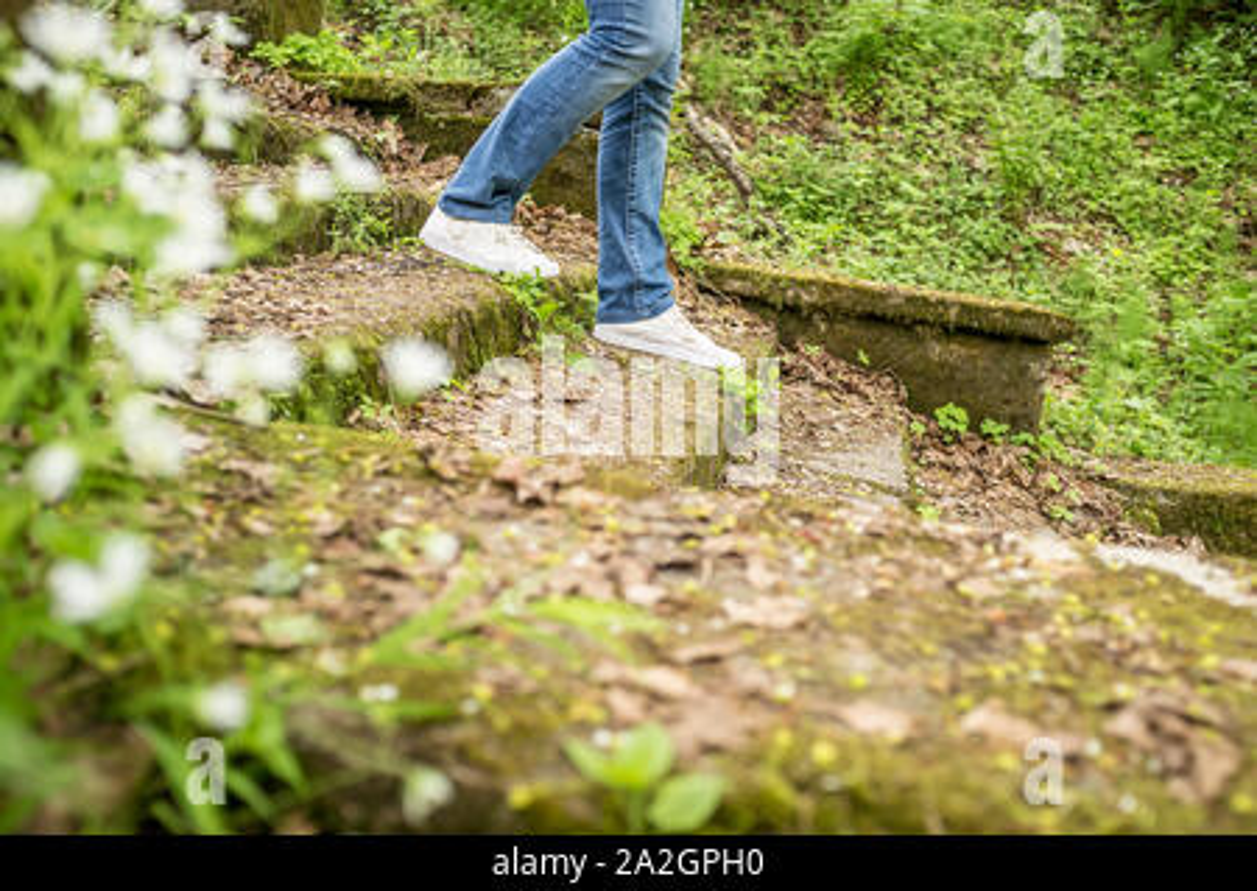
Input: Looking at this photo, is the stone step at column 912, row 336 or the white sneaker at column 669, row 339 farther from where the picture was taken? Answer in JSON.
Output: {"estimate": "stone step"}
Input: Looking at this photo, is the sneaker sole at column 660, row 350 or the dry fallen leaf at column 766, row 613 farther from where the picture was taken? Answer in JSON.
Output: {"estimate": "sneaker sole"}
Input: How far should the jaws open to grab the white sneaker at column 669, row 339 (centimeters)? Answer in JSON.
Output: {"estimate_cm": 7.8}
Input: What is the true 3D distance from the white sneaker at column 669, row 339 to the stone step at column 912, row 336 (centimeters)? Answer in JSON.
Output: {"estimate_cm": 65.3}
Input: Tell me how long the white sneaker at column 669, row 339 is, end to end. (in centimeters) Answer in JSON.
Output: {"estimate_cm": 23.8}
